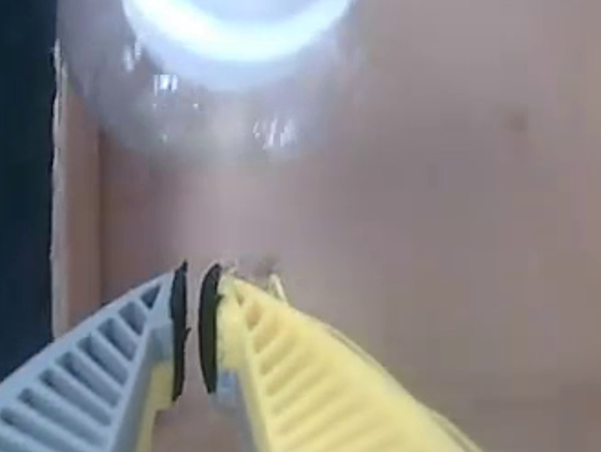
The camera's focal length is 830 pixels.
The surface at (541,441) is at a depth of 18.3 cm.
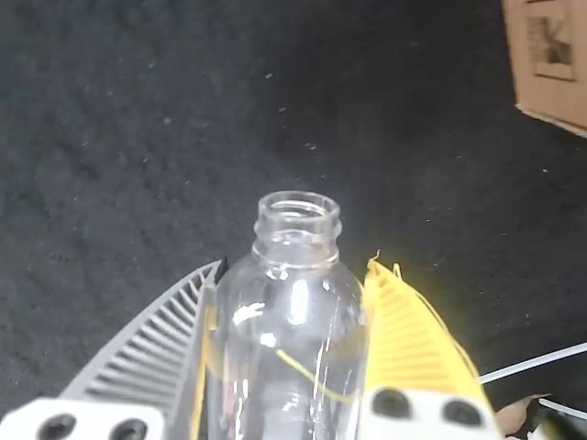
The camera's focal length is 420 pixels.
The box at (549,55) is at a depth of 12.1 cm.
